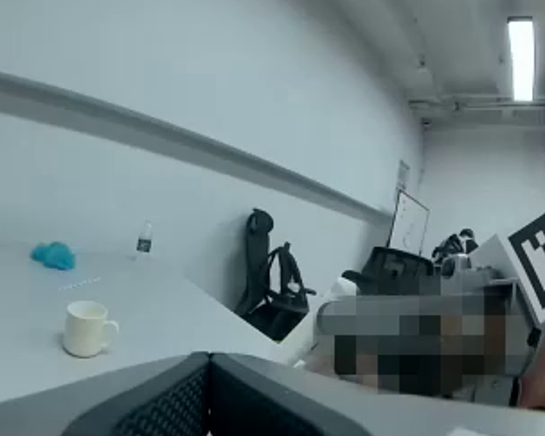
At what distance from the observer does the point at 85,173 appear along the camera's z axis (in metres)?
1.154

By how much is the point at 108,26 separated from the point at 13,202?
993 mm

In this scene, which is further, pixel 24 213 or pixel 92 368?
pixel 24 213

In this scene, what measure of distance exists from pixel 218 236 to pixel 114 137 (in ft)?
3.033

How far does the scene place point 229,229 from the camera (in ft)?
6.132

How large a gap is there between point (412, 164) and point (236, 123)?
3.134 m

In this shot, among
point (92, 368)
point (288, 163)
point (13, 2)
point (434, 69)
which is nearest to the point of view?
point (92, 368)

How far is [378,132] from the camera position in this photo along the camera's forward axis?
9.805ft

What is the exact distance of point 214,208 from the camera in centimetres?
176.0

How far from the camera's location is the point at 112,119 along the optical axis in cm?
121.8

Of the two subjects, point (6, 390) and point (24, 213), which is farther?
point (24, 213)

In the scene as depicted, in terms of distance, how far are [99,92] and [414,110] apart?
4.044 m

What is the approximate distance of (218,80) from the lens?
1.508m

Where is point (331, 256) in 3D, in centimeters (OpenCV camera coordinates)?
(61.6, 39.3, 283.6)

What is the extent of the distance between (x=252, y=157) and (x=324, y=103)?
36.70 inches

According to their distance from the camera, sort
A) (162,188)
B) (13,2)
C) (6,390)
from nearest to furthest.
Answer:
(6,390)
(13,2)
(162,188)

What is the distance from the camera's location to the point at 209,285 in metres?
1.813

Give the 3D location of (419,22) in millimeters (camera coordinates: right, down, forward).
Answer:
(1547, -1900, 2340)

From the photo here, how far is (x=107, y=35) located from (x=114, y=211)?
36.11 inches

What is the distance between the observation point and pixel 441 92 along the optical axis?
10.161 ft

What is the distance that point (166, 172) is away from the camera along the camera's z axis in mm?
1481

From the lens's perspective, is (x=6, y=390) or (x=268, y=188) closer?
(x=6, y=390)

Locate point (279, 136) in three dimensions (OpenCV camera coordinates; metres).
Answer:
(0.062, -0.578, 1.915)
